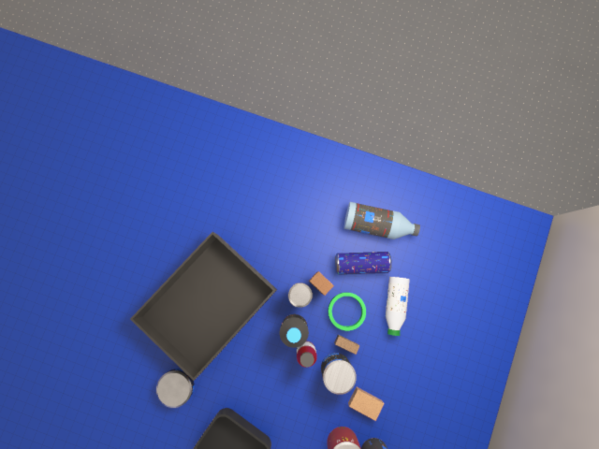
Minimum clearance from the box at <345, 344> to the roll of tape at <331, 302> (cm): 1.6 cm
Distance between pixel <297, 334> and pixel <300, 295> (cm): 8.6 cm
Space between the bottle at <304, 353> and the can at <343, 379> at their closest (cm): 2.4 cm
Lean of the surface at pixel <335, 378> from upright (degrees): 90 degrees
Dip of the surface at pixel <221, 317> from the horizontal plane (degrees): 0 degrees
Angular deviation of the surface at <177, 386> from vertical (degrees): 90 degrees
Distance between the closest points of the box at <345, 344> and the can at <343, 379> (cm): 1.7 cm
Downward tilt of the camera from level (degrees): 83 degrees
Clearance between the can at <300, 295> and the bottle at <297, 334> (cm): 2.6 cm
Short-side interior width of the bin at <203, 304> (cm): 19.8 cm
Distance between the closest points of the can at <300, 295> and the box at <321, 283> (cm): 1.1 cm
